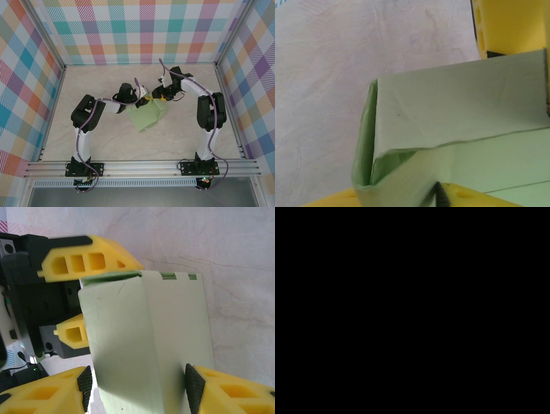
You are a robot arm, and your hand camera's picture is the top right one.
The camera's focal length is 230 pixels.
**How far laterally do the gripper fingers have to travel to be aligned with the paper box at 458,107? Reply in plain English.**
1.5 cm to the right or so.

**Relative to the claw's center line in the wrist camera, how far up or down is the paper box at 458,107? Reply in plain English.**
I'd say 4.0 cm up.

